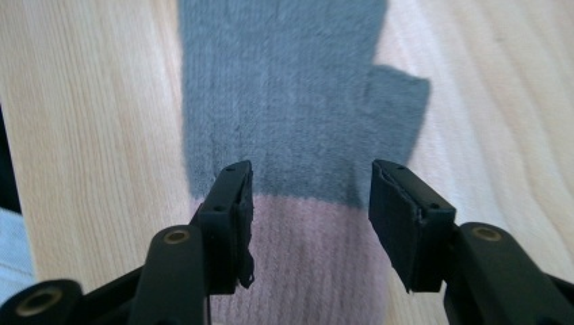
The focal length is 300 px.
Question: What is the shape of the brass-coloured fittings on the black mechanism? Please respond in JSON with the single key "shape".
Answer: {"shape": "round"}

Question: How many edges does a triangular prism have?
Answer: Nine edges

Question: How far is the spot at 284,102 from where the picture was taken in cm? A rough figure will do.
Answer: approximately 13 centimetres

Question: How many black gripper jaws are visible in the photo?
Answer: Two jaws

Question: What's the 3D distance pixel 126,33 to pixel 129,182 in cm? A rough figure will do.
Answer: approximately 7 centimetres

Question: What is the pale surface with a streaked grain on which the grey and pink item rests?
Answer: A wooden tabletop

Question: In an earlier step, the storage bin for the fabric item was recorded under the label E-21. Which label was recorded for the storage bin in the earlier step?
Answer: The storage bin was recorded under the label E-21.

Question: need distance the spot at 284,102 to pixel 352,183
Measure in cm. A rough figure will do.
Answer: approximately 5 centimetres

